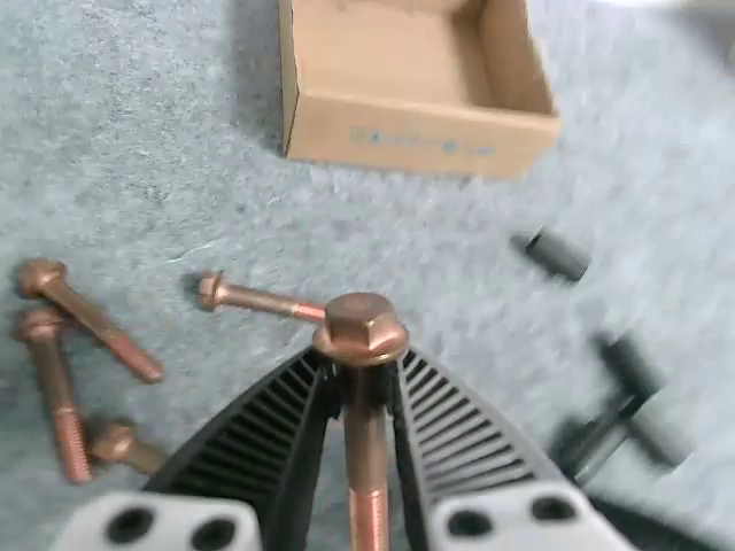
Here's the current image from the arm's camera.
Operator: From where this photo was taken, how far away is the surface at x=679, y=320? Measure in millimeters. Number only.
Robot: 335
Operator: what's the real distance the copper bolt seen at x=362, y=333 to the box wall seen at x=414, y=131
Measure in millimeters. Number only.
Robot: 195
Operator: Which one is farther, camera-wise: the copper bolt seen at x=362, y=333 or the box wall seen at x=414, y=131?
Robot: box wall
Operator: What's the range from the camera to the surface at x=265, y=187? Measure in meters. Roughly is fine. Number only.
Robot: 0.29
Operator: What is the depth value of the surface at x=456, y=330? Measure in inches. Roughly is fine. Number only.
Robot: 11
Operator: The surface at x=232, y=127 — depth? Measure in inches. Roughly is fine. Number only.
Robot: 12
